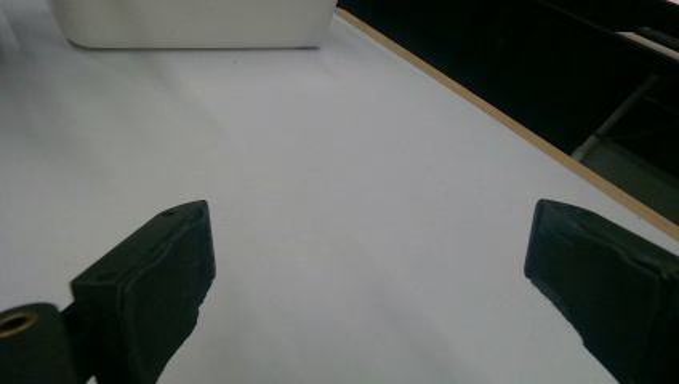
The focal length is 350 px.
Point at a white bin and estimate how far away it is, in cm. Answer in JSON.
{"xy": [100, 23], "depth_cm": 27.1}
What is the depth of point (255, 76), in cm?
33.3
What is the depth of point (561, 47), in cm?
145.3
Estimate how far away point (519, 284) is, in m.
0.23
